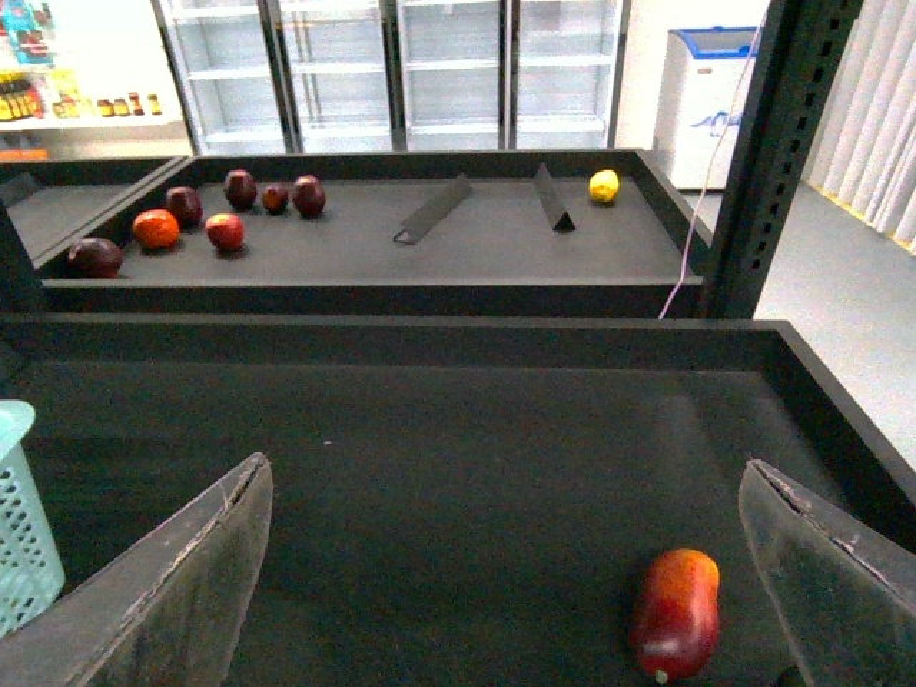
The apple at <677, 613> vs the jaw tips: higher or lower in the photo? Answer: lower
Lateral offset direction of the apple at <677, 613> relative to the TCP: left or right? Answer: right
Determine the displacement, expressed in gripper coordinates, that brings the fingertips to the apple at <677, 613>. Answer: right: 16.5 centimeters, down: 33.4 centimeters and forward: 20.8 centimeters
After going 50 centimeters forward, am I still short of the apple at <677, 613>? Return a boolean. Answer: false
